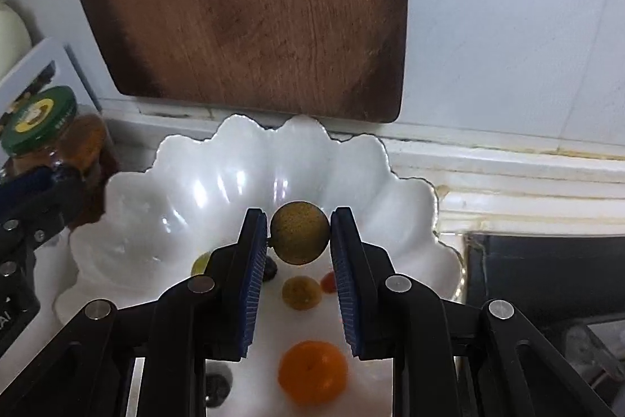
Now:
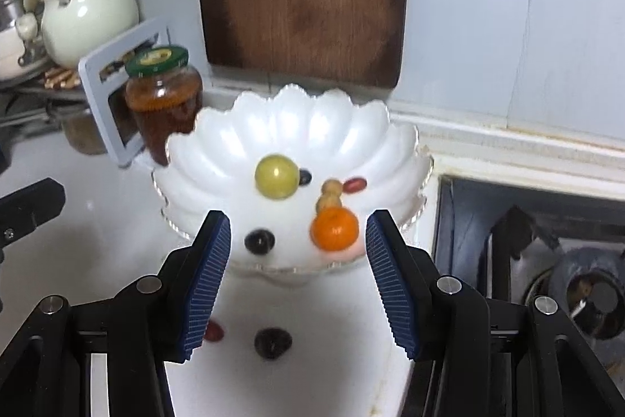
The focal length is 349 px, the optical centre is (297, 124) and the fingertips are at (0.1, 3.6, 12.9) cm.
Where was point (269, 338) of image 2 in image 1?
out of view
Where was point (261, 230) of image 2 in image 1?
[210, 377]
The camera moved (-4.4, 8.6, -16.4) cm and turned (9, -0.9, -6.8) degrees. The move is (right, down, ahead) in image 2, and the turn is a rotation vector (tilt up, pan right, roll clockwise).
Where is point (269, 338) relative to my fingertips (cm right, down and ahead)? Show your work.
In image 1: out of view, so can't triangulate
Depth by eye ≈ 23.2 cm
Right of the camera ≈ -2.2 cm
Down from the camera ≈ 16.5 cm
From the fingertips = (right, down, depth) − fingertips = (-2.2, 16.5, 23.2) − (0.1, 3.6, 12.9) = (-2.3, 12.9, 10.3) cm
Would the fingertips close on that exact spot? no
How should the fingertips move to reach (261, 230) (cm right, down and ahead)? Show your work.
In image 1: (210, 377)
Lens distortion: too large to triangulate
Depth by eye ≈ 31.5 cm
Right of the camera ≈ -3.4 cm
Down from the camera ≈ 10.0 cm
From the fingertips = (right, down, depth) − fingertips = (-3.4, 10.0, 31.5) − (0.1, 3.6, 12.9) = (-3.5, 6.4, 18.6) cm
Would the fingertips close on that exact spot? no
